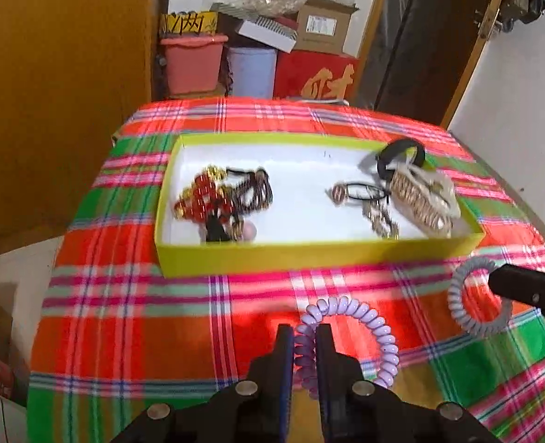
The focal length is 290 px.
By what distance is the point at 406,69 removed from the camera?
1.653 meters

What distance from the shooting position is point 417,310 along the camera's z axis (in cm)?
18.8

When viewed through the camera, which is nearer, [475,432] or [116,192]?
[475,432]

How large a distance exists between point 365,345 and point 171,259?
5.39 inches

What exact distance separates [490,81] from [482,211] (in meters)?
1.831

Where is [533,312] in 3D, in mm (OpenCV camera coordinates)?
(267, 85, 192)

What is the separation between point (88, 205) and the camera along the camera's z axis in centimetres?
23.2

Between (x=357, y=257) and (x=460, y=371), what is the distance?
0.384ft

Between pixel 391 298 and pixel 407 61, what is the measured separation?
2.024 meters

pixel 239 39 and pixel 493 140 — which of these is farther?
pixel 493 140

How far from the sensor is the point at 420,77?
5.671ft

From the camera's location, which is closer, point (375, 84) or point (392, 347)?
point (392, 347)

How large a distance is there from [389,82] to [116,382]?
2.105m

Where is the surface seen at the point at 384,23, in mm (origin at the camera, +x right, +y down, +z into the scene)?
(630, -1266, 1366)

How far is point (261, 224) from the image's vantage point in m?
0.233

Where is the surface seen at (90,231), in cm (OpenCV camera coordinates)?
(-15.6, 0.3, 21.0)

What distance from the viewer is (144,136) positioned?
0.331 m

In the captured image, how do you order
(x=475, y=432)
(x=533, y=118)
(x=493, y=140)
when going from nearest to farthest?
(x=475, y=432) < (x=533, y=118) < (x=493, y=140)

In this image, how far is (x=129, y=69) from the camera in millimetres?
574

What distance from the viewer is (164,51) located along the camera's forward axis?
0.764 metres

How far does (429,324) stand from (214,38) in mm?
977

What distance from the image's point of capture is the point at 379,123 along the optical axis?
1.472 feet

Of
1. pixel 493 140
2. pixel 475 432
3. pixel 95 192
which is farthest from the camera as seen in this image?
pixel 493 140
